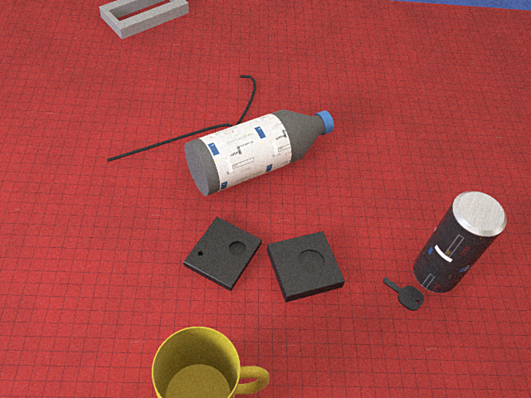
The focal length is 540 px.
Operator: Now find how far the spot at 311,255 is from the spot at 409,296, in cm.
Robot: approx. 11.9cm
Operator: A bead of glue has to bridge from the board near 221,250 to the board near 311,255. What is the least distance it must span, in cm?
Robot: approx. 0.9cm
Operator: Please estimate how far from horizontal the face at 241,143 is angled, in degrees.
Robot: approx. 18°
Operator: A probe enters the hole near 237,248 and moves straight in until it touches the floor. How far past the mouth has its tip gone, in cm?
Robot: approx. 0.6cm
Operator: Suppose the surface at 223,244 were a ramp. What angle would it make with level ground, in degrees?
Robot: approx. 0°
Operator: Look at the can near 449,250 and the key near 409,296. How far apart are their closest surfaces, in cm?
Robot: approx. 0.7cm
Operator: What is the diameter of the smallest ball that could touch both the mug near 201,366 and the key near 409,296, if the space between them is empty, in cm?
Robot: approx. 18.8cm
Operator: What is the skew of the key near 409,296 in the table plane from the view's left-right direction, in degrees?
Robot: approx. 39°
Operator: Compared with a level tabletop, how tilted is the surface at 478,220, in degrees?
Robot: approx. 0°
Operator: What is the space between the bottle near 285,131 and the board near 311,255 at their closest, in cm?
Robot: approx. 8.7cm
